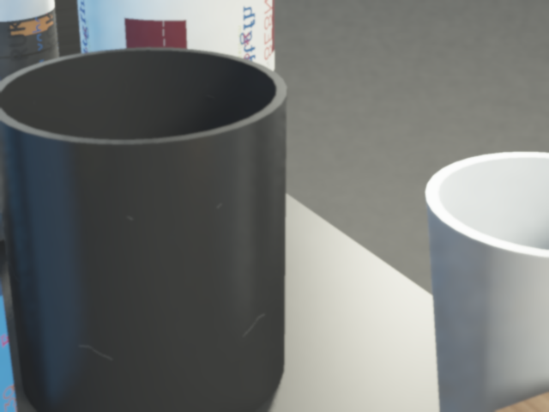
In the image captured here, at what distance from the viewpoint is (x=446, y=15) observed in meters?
3.126

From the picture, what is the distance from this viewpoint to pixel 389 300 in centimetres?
38.6

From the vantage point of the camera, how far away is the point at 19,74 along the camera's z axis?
0.321 meters

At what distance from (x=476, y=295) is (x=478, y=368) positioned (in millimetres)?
23

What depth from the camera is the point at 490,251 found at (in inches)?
9.79

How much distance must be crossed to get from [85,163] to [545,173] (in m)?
0.130

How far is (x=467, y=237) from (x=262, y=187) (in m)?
0.068

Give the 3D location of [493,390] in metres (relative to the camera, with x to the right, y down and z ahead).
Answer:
(0.057, 0.048, 0.268)

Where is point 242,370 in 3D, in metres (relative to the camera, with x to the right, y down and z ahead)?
(-0.010, 0.050, 0.313)

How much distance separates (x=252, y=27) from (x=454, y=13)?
9.412ft

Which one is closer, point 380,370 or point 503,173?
point 503,173

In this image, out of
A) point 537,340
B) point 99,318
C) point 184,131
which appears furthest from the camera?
point 184,131

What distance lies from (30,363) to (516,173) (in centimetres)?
15.6

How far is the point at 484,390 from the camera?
27.1 cm

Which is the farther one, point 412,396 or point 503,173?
point 412,396

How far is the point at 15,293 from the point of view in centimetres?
31.3

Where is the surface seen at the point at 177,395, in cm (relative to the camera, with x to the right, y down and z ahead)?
(-2.8, 5.5, 30.4)

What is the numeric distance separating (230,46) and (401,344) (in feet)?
0.408

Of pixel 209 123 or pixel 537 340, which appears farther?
pixel 209 123

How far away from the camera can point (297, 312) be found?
0.378 m

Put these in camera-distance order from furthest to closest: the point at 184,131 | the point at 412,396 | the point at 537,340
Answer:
the point at 184,131 → the point at 412,396 → the point at 537,340

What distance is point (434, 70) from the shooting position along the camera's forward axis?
8.653ft

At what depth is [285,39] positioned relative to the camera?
2896 mm
